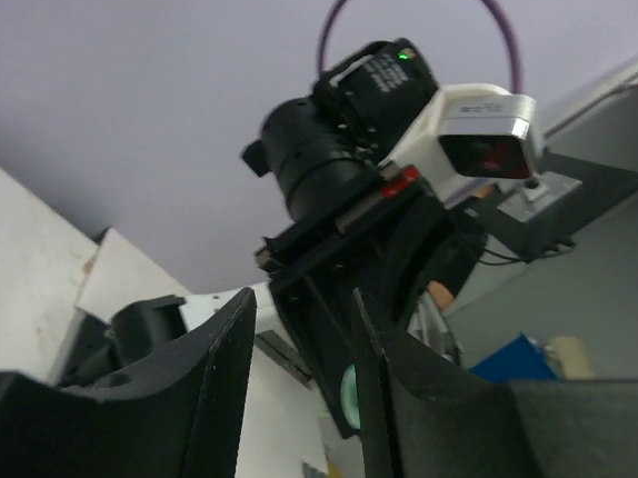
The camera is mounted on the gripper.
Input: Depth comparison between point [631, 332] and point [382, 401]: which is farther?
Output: point [631, 332]
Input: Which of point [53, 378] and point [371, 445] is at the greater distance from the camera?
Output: point [53, 378]
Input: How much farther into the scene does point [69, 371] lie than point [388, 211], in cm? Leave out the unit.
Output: 26.1
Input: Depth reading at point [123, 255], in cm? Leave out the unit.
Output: 69.9
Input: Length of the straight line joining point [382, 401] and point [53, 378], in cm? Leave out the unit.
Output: 49.7
